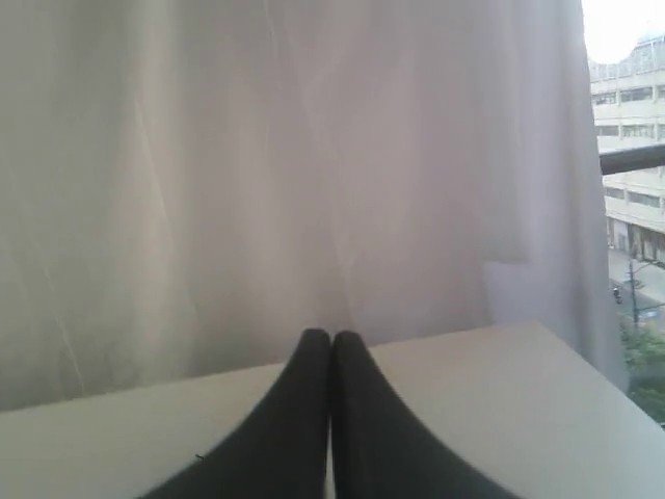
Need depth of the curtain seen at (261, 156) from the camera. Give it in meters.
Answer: It's roughly 0.739 m from the lens.
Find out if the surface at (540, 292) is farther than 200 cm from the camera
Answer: Nope
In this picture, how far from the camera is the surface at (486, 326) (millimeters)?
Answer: 748 mm or so.
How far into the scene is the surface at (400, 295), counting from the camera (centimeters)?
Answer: I'd say 79.3 cm.
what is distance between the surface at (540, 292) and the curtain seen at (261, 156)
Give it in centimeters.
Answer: Estimated: 46.6 cm.
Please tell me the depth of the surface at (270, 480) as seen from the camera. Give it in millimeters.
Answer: Estimated at 58 mm.
